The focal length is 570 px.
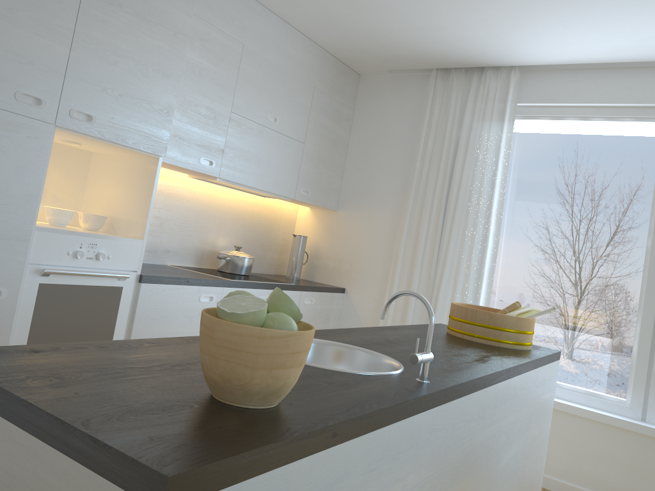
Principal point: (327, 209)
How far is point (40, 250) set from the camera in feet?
7.83

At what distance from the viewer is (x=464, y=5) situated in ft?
10.4

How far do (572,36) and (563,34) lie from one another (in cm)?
6

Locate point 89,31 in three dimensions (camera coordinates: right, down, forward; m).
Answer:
(-1.03, -0.77, 2.44)

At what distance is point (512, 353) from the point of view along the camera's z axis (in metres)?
2.24

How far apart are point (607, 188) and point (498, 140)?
2.51ft

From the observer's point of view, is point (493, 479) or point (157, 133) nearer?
point (493, 479)

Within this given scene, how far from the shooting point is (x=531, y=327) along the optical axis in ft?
8.11

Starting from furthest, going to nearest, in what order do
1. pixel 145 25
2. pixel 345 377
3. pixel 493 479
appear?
1. pixel 145 25
2. pixel 493 479
3. pixel 345 377

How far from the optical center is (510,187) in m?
4.01

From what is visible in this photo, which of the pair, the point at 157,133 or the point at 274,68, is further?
the point at 274,68

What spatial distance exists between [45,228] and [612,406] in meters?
3.31

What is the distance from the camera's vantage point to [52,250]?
95.6 inches

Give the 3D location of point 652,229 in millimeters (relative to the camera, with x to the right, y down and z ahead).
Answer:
(2000, 124, 3488)

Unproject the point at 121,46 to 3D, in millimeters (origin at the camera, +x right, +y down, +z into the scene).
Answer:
(-938, -743, 2582)

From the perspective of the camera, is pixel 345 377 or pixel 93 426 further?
pixel 345 377

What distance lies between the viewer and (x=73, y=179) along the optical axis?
3.08m

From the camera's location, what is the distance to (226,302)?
97cm

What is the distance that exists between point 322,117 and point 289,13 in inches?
34.4

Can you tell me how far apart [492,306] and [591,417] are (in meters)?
0.91

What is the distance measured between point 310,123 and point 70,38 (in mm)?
2066

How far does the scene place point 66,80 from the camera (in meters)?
2.38

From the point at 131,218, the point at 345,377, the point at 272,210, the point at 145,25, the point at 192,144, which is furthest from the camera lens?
the point at 272,210
